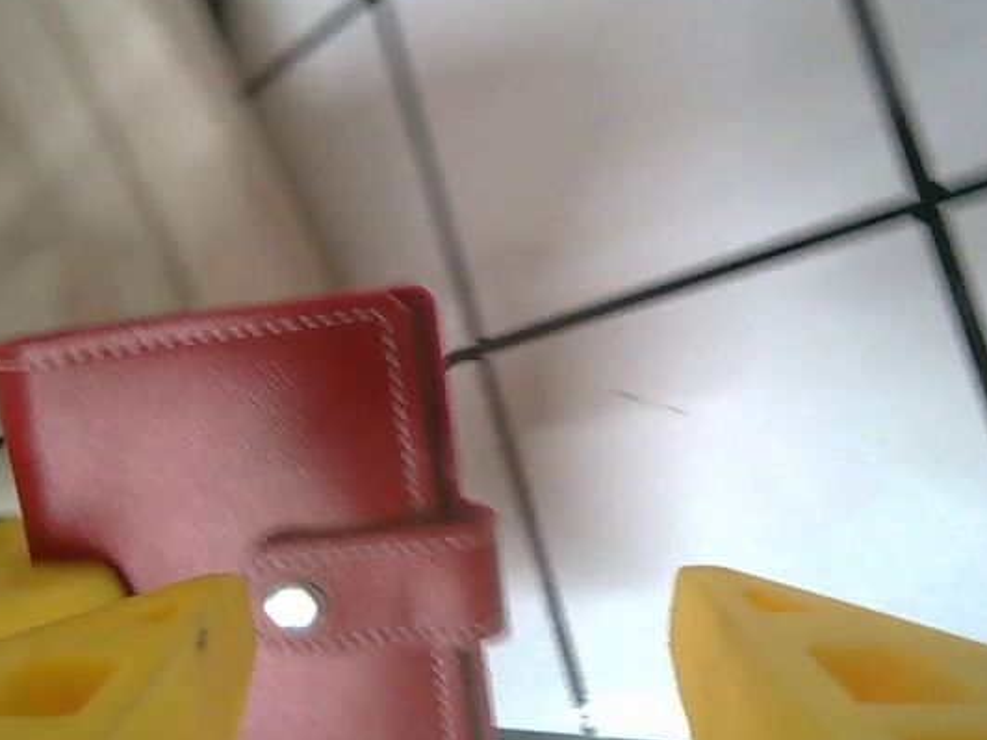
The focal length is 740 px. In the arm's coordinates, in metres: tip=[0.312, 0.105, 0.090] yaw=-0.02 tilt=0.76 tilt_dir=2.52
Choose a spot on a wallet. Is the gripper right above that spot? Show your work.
Wallet: at (225, 423)
Where the gripper would land: (692, 477)
Offset right in the picture ~ -0.051 m
Offset up in the picture ~ 0.019 m
Picture right, in the arm's axes = (cos(yaw), sin(yaw)) = (cos(-0.02), sin(-0.02)) = (1.000, -0.020)
Picture up, in the arm's axes = (-sin(yaw), cos(yaw)) = (0.020, 1.000)
Move = offset right * picture right + offset up * picture up = -0.051 * (1.000, -0.020) + 0.019 * (0.020, 1.000) = (-0.051, 0.020) m
New position = tip + move = (0.312, 0.105) + (-0.051, 0.020) = (0.261, 0.125) m
Length of the move = sqrt((-0.051)**2 + 0.020**2) = 0.055 m
Lined up (within 0.02 m)? 0.055 >= 0.02, so no
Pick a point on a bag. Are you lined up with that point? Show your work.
Bag: at (21, 108)
Where the gripper would land: (692, 477)
Offset right in the picture ~ -0.179 m
Offset up in the picture ~ 0.097 m
Picture right, in the arm's axes = (cos(yaw), sin(yaw)) = (cos(-0.02), sin(-0.02)) = (1.000, -0.020)
Picture up, in the arm's axes = (-sin(yaw), cos(yaw)) = (0.020, 1.000)
Move = offset right * picture right + offset up * picture up = -0.179 * (1.000, -0.020) + 0.097 * (0.020, 1.000) = (-0.177, 0.101) m
New position = tip + move = (0.312, 0.105) + (-0.177, 0.101) = (0.135, 0.206) m
Length of the move = sqrt((-0.177)**2 + 0.101**2) = 0.204 m
Lined up (within 0.02 m)? 0.204 >= 0.02, so no
